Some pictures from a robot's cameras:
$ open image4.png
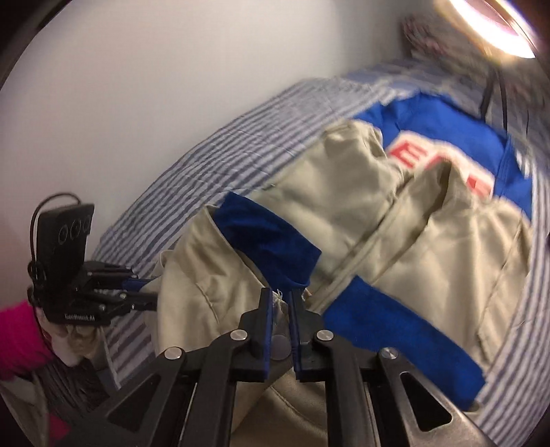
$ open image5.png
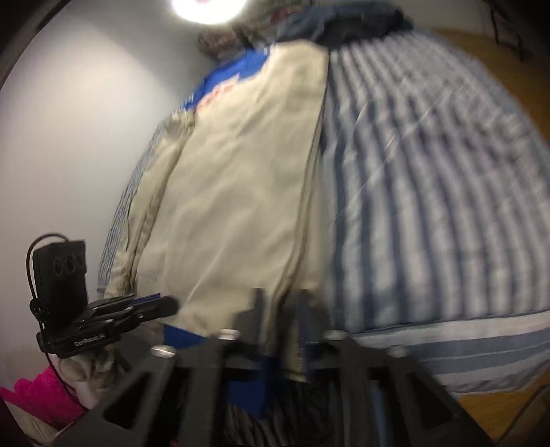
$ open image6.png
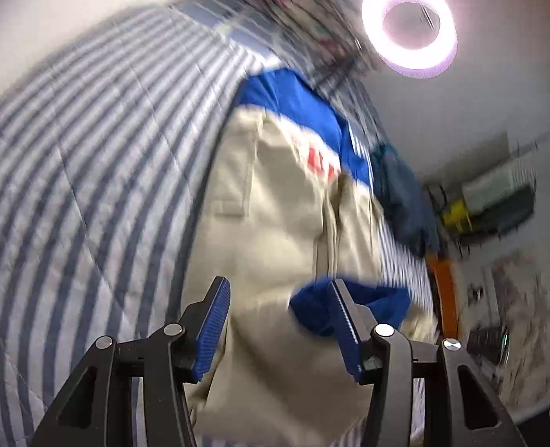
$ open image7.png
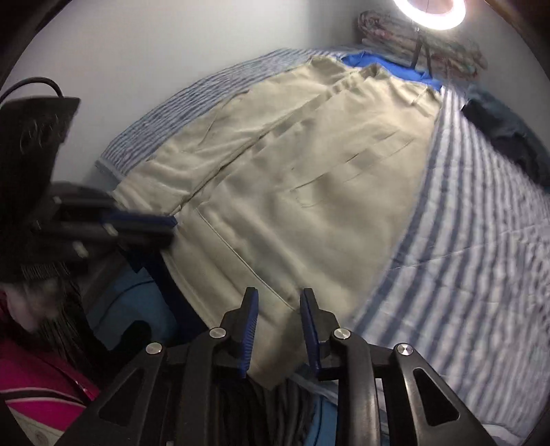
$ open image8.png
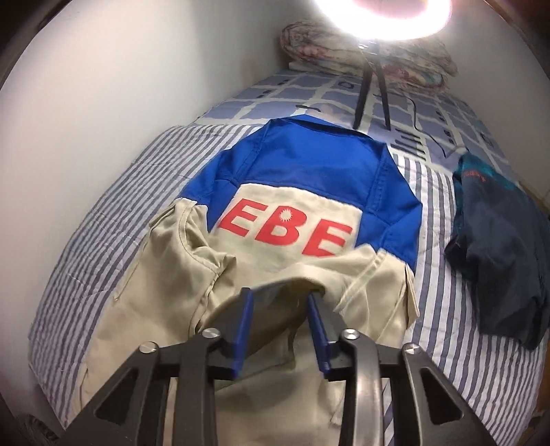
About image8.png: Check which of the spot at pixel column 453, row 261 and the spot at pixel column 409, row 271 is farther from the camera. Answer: The spot at pixel column 453, row 261.
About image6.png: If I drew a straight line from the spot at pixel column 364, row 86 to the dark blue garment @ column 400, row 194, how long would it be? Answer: 51.2 inches.
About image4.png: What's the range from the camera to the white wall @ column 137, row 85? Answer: 10.3 inches.
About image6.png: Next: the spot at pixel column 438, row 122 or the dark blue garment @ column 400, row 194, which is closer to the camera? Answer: The dark blue garment @ column 400, row 194.
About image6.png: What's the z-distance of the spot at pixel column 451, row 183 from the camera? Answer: 84.2 inches.
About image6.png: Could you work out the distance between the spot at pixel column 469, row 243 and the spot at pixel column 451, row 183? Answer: 28.7 inches.
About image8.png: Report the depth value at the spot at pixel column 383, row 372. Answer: 2.4 inches.
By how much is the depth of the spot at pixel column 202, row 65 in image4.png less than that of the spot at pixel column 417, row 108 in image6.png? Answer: 47.3 inches.
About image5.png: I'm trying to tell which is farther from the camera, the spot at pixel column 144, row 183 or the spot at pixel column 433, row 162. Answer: The spot at pixel column 144, row 183.
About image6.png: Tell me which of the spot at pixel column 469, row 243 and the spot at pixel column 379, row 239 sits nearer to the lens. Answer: The spot at pixel column 379, row 239.
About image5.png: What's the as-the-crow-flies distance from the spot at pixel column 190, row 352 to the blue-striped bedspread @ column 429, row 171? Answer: 7.1 inches.
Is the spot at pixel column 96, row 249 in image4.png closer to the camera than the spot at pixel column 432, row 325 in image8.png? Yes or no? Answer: No.
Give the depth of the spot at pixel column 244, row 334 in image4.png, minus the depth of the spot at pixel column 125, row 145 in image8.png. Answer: -11.8 inches.
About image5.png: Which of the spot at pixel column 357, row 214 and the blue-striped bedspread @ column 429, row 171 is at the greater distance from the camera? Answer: The spot at pixel column 357, row 214.
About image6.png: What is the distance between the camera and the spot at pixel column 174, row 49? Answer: 11.2 inches.
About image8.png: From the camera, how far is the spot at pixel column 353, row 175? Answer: 10.5 inches.
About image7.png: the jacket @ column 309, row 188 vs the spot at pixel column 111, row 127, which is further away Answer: The spot at pixel column 111, row 127.
